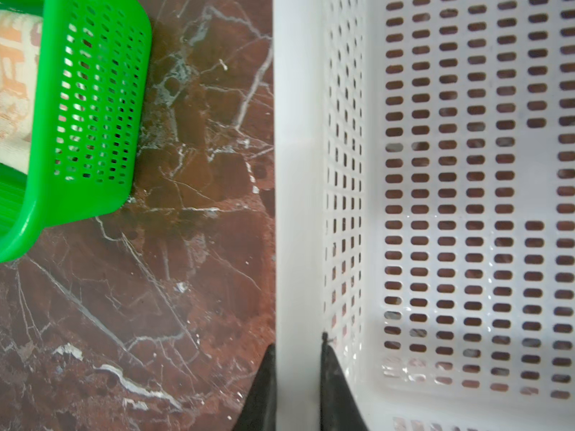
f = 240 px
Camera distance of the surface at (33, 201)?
about 16.3cm
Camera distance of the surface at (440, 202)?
about 15.8cm
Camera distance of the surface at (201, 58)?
about 23.3cm
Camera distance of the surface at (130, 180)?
about 25.5cm
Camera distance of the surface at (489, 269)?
about 15.1cm
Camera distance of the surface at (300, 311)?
about 7.1cm
